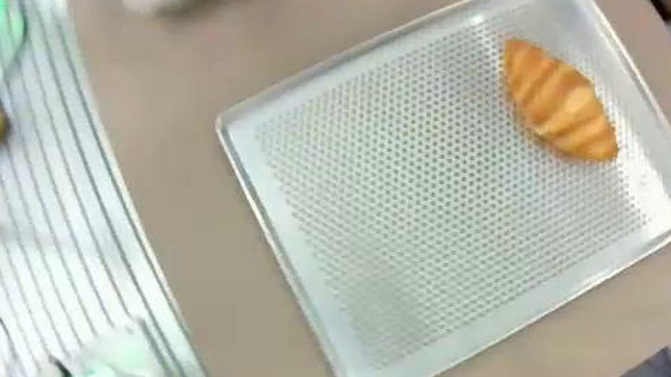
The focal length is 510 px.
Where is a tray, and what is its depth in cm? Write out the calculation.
Position in the image: (425, 231)
Endpoints: (393, 31), (537, 318)
Size in pixels = √((537 - 393)² + (318 - 31)²) = 321 px
Physical size ≈ 31.0 cm
Distance = focal length · physical size / size in pixels = 510 · 31.0 / 321 = 49.3 cm
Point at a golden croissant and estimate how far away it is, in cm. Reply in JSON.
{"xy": [553, 94], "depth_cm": 42.5}
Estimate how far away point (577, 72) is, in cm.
42.8
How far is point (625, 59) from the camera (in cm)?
46.8
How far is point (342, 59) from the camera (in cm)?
45.9
